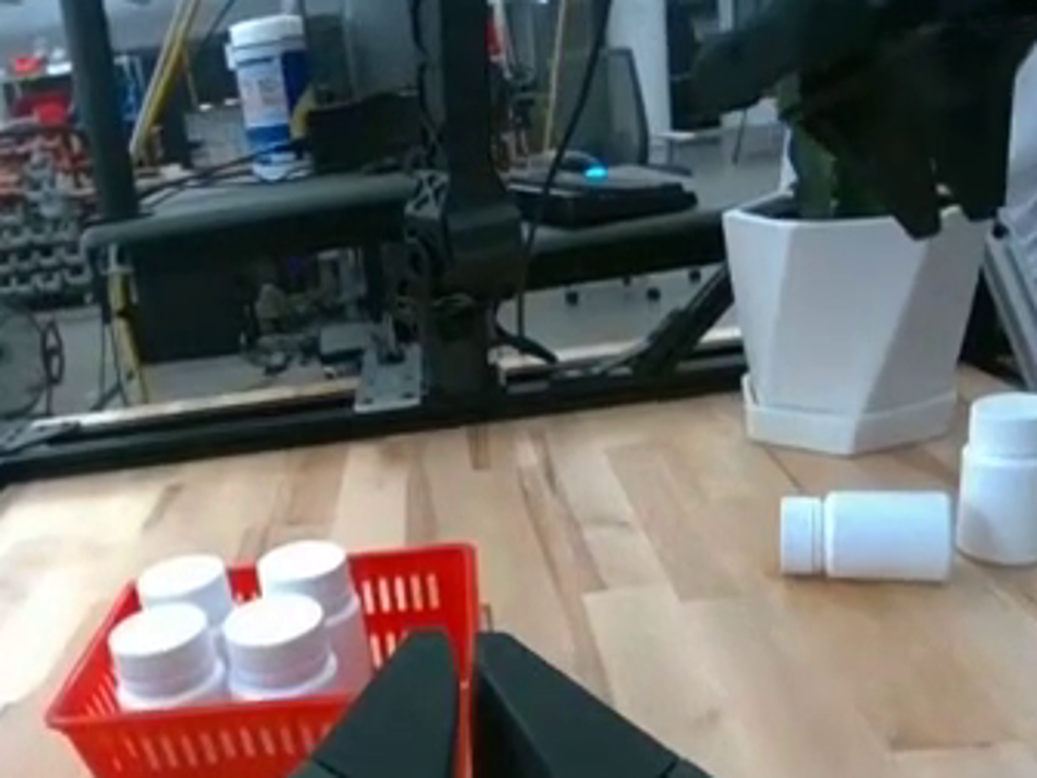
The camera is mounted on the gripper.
1. Hey, how wide's the pot? Measure in centimetres. Round it.
12
2. Which is further into the scene, the basket or the upright bottle?
upright bottle
3. Tell me the distance from the camera to the pot. Measure in centimetres. Round it.
55
